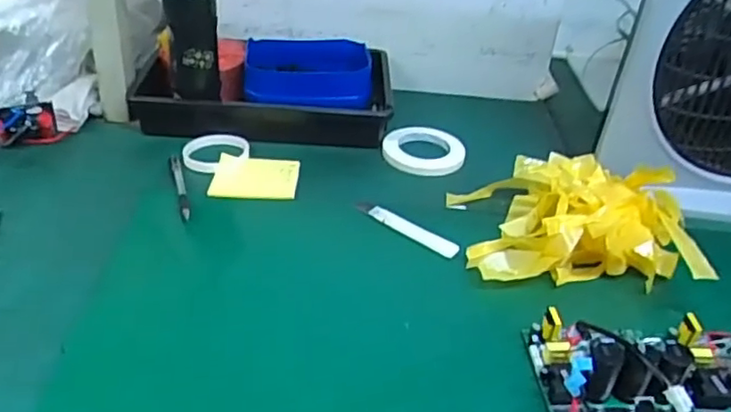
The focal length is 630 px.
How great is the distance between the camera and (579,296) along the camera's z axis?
0.680 metres

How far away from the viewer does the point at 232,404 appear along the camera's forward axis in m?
0.536

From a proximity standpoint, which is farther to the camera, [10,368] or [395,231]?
[395,231]

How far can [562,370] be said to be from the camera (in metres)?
0.551

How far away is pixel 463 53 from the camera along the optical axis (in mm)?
1078

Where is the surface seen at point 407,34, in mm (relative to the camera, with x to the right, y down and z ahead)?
(71, -289, 1054)

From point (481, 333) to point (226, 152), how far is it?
441 mm

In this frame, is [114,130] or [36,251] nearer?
[36,251]

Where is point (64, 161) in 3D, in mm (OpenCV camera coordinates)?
(-399, -59, 830)

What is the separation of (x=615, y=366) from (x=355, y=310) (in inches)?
9.86

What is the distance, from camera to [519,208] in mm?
801

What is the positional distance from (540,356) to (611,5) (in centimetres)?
83.3

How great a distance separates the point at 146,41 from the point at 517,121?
648 mm

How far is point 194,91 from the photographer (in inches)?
35.15

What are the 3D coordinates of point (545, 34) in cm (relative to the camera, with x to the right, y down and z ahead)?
(30.4, -29.0, 106.0)

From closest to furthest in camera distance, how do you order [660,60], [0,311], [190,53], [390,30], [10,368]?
1. [10,368]
2. [0,311]
3. [660,60]
4. [190,53]
5. [390,30]

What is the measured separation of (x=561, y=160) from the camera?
2.589ft

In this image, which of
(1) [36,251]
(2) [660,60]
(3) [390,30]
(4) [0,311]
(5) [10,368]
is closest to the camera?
(5) [10,368]

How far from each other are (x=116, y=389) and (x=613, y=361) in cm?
42.5

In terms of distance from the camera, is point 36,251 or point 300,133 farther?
point 300,133

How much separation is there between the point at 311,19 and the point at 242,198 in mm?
420

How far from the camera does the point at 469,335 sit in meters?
0.613

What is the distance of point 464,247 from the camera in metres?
0.716
